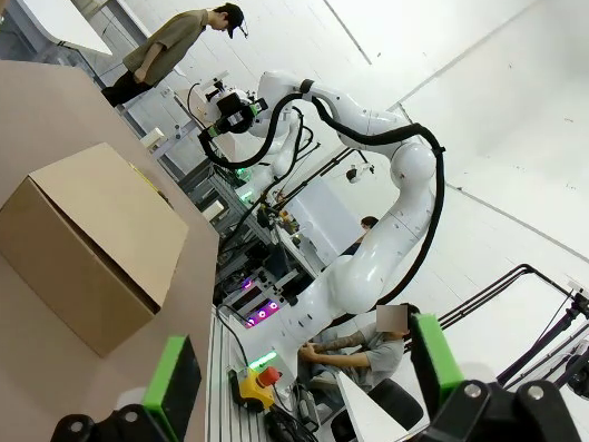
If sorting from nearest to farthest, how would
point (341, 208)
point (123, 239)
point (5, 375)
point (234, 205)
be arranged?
point (5, 375) < point (123, 239) < point (234, 205) < point (341, 208)

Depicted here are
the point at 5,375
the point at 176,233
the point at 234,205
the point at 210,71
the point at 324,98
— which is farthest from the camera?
the point at 210,71

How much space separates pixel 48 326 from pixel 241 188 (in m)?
2.261

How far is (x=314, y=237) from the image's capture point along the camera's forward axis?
278.7cm

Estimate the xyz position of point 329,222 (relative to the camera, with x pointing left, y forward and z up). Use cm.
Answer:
(-23.9, 279.9, -0.8)

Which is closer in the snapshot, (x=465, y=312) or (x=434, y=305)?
(x=465, y=312)

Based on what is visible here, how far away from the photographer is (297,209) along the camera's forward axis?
291.6 centimetres

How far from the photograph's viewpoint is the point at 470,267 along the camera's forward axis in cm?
325.1

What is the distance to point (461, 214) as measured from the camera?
383.8 cm

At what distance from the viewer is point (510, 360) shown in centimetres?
235.9

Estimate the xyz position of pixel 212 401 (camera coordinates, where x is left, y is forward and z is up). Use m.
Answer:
(0.163, 0.734, -0.356)

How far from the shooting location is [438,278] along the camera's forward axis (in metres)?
3.404

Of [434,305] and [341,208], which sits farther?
[434,305]

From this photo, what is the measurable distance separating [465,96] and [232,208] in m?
3.161

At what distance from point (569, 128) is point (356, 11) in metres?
2.625

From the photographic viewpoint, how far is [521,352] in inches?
92.26

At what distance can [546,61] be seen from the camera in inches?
163.00

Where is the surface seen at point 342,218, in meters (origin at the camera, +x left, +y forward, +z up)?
(-0.330, 2.777, 0.015)

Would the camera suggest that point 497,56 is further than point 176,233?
Yes

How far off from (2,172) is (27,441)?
1.048ft

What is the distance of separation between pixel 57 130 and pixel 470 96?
4513 millimetres

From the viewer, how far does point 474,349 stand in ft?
8.583

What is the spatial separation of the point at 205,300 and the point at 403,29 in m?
4.003
